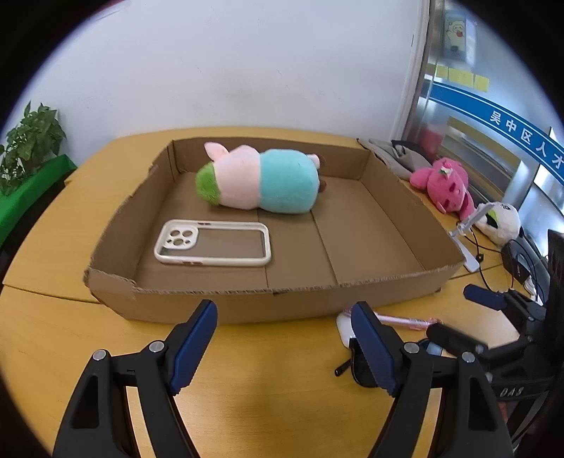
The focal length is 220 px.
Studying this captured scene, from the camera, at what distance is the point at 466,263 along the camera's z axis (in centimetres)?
33.0

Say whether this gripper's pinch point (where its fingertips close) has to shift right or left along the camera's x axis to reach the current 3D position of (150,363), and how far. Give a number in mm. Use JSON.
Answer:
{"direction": "left", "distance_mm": 50}

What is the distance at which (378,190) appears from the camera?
0.429 meters

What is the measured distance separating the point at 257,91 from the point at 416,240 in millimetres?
769

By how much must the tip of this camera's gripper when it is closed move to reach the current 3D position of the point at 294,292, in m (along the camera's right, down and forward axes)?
(0.008, 0.001, 0.028)

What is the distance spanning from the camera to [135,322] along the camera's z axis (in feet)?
0.618

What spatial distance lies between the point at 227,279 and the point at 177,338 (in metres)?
0.168

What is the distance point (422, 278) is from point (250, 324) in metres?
0.195

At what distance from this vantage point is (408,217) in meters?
0.341

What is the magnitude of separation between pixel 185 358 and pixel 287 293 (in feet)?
0.316

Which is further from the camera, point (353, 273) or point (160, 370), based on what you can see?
point (353, 273)

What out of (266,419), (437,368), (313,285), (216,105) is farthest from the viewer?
(216,105)

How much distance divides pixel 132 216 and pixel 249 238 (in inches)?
6.42

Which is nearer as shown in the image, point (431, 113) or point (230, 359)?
point (230, 359)

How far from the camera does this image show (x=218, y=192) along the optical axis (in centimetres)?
29.6

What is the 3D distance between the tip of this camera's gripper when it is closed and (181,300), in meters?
0.078

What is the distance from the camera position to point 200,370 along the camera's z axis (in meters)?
0.170

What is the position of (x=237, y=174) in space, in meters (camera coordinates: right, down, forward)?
(-0.064, -0.097, 0.287)

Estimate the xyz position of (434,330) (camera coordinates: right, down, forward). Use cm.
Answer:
(11.4, 6.6, 12.4)

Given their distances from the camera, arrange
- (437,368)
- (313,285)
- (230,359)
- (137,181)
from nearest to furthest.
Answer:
(437,368), (230,359), (313,285), (137,181)

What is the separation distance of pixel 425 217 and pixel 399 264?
9.0cm

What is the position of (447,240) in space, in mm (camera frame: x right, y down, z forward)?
(242, -5, 252)

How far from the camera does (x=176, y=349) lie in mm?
71

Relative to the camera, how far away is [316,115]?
795 mm

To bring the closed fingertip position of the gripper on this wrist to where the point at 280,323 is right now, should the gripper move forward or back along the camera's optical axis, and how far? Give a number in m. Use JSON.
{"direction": "forward", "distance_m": 0.090}

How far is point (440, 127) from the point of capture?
2.317ft

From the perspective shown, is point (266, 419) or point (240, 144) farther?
point (240, 144)
